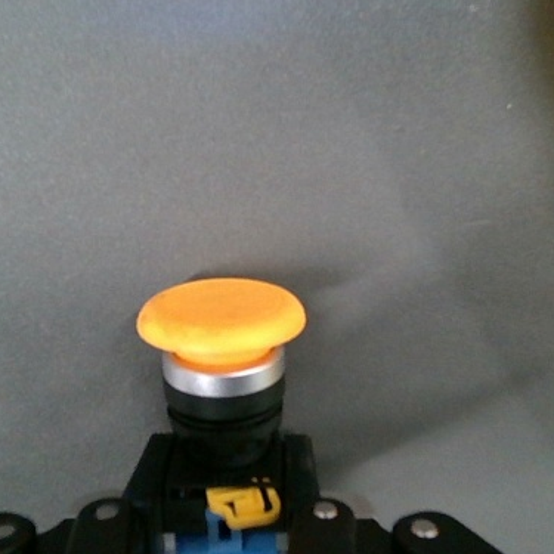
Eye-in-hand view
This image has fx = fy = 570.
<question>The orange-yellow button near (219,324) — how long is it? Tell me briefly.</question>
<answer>Around 3.8 cm, longest side.</answer>
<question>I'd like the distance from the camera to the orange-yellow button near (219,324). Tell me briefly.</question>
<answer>Looks like 12.5 cm.</answer>
